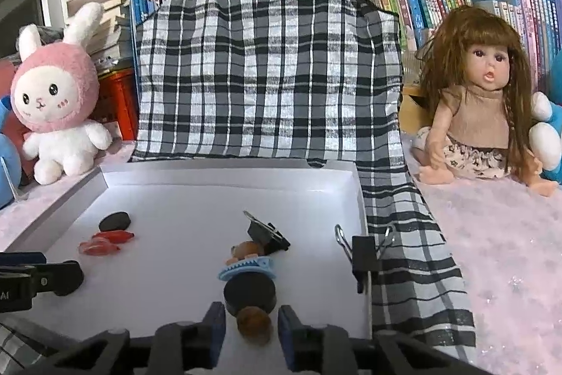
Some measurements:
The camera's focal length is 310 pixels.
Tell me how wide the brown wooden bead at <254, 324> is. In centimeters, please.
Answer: 1.9 cm or so.
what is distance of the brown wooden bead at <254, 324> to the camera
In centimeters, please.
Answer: 17.1 cm or so.
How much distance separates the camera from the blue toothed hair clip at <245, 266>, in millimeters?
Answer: The camera is 206 mm from the blue toothed hair clip at <245, 266>.
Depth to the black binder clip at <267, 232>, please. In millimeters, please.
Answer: About 236 mm from the camera.
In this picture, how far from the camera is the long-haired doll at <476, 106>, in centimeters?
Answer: About 29.1 cm.
